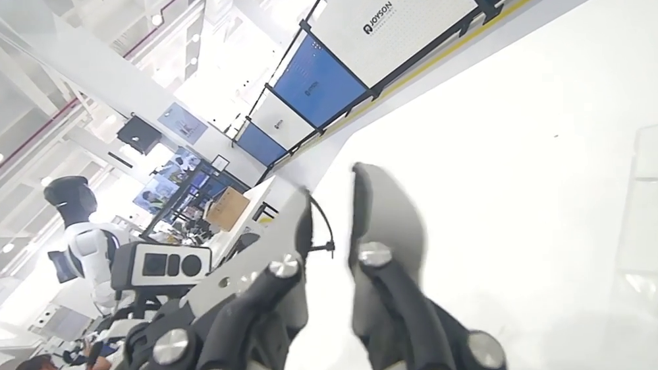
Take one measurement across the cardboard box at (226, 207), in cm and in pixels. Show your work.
True size ≈ 22.8 cm
Opposite edges: (215, 225), (237, 192)
Size in pixels = √((237 - 215)² + (225 - 192)²) = 40 px
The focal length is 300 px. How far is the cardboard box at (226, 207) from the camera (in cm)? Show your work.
Distance = focal length · true size / size in pixels = 300 · 22.8 / 40 = 171.0 cm
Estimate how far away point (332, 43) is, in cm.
292.8
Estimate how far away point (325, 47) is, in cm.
298.5
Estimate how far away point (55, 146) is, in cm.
470.3
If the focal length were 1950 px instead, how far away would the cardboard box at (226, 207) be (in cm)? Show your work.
Distance = focal length · true size / size in pixels = 1950 · 22.8 / 40 = 1111.5 cm
